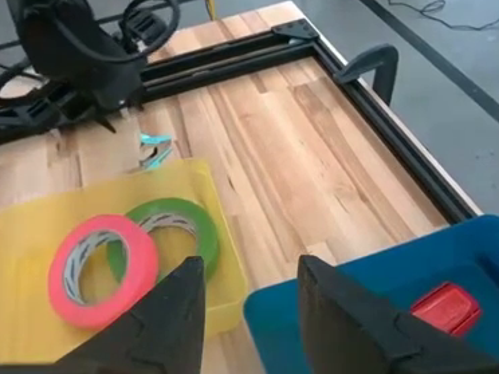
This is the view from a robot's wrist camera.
Keeping the gripper fixed, to line up with it the yellow tray at <19, 333> would have to be pushed in this view to the right.
direction to move the pink tape roll to reach the yellow tray at <19, 333>, left or right: left
For the pink tape roll versus the yellow tray at <19, 333> in the camera frame, the vertical direction is up.
